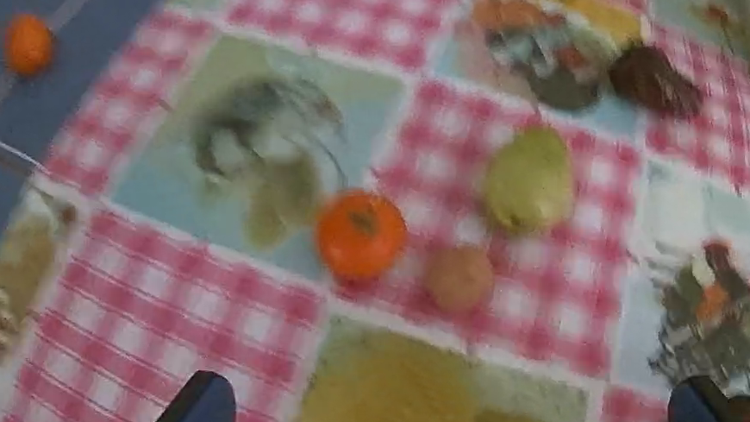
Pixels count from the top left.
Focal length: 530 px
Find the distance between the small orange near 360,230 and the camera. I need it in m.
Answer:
It's roughly 0.197 m from the lens.
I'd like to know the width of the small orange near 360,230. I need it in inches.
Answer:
1.4 in wide.
